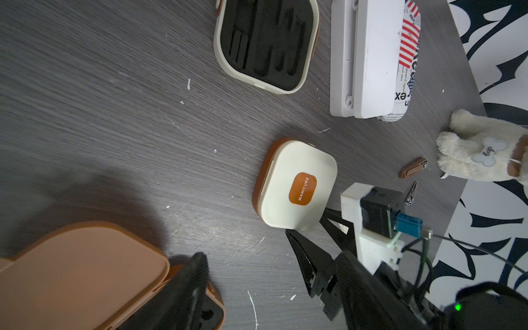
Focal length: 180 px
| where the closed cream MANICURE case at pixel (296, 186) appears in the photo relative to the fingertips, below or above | above |
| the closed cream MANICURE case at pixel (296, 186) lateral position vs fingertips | 36 millimetres to the right |
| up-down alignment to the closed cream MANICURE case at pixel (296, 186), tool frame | 44 millimetres down |
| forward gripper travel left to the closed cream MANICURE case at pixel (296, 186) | 129 millimetres |
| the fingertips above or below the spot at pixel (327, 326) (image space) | above |
